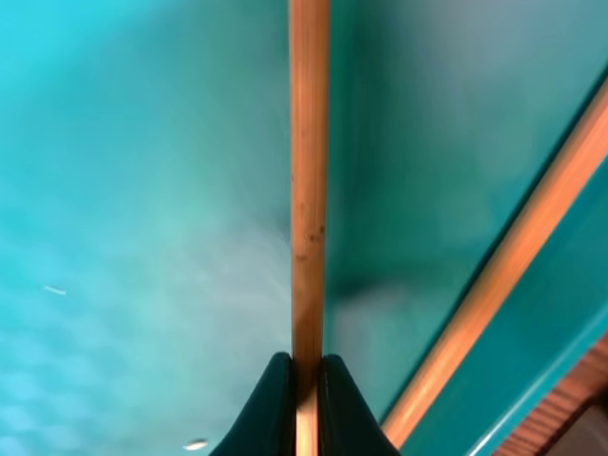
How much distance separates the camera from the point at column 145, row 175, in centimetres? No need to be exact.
Close to 10 cm.
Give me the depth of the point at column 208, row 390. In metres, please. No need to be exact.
The depth is 0.13 m.
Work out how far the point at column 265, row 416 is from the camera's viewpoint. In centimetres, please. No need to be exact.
Depth: 7 cm.
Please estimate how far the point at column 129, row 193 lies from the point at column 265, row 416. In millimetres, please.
~66 mm
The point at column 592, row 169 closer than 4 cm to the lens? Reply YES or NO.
NO
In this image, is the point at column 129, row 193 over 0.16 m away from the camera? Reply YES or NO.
NO
